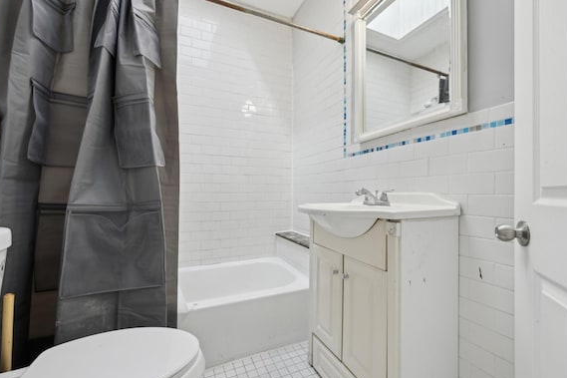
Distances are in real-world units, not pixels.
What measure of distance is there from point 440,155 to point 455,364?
85 cm

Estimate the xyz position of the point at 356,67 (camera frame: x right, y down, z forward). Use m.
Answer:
(0.47, -0.78, 1.63)

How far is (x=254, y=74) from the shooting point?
95.1 inches

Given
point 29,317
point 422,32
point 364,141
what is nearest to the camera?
point 29,317

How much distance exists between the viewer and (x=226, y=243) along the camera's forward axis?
2.25 m

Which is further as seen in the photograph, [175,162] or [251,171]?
[251,171]

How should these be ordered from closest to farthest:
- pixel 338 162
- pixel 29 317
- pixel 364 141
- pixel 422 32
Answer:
pixel 29 317
pixel 422 32
pixel 364 141
pixel 338 162

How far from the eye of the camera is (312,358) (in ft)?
4.51

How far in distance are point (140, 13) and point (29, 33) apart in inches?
16.1

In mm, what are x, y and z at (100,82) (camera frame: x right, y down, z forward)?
(-747, -435, 1080)

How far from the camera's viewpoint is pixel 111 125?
1.13 m

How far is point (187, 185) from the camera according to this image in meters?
2.15

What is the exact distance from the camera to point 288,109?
8.31ft

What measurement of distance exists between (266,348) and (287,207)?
49.6 inches

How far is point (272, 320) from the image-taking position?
1568 millimetres

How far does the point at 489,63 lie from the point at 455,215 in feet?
1.90

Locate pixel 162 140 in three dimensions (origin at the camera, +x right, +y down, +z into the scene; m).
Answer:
(-0.57, -0.23, 1.22)

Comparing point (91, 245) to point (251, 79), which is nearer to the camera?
point (91, 245)

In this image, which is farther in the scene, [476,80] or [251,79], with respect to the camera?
[251,79]

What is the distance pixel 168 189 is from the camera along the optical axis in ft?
4.00

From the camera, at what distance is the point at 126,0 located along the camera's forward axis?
1176mm

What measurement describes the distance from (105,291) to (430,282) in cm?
128

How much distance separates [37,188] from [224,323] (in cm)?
109
